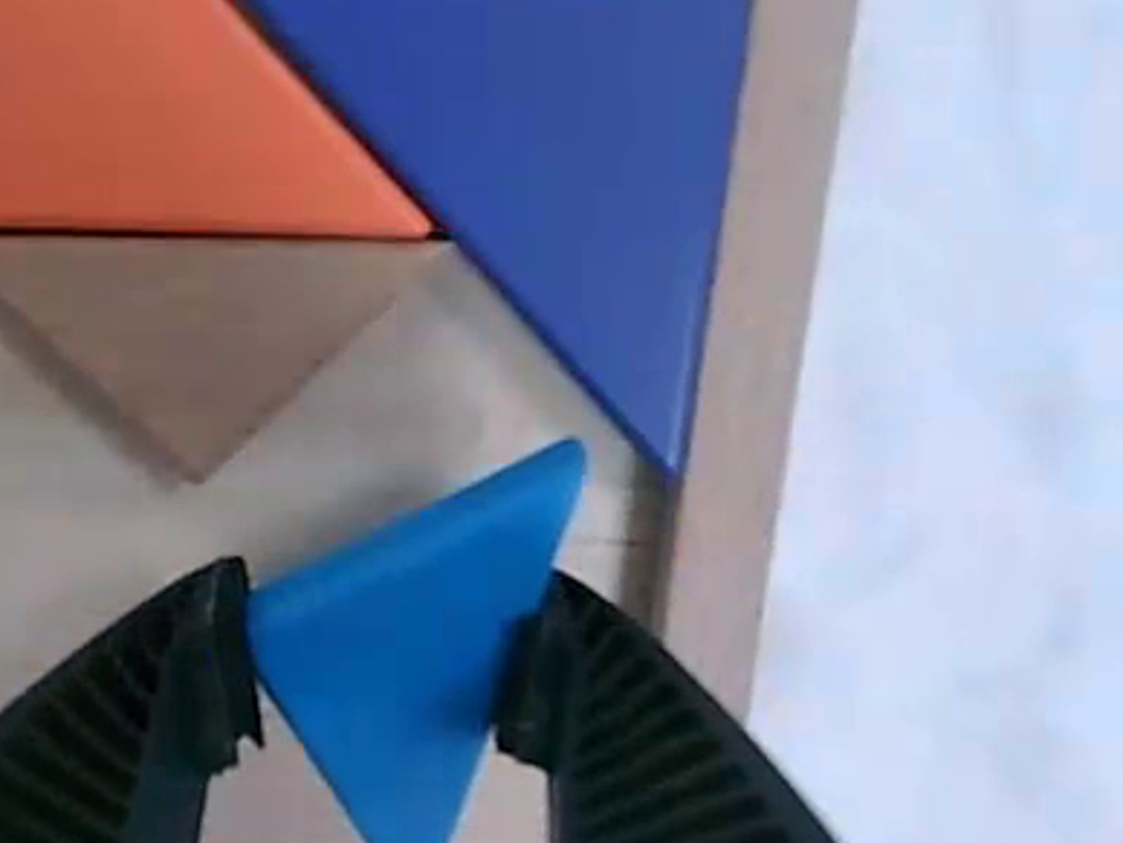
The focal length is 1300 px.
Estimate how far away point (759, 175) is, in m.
0.123
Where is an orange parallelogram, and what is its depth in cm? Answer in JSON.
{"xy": [33, 76], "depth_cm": 12.2}
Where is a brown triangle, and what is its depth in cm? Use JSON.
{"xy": [192, 331], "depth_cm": 13.1}
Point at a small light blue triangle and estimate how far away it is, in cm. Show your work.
Pixel: (409, 679)
Edge pixels: (258, 585), (500, 676)
Size in the image = √((500 − 258)² + (676 − 585)²) = 259 px
Real size ≈ 2.5 cm
Distance from the camera = focal length × real size / size in the image = 1300 × 2.5 / 259 = 12.5 cm
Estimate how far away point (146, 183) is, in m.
0.125
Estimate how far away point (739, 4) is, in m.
0.118
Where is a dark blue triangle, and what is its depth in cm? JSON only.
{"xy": [568, 128], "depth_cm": 12.1}
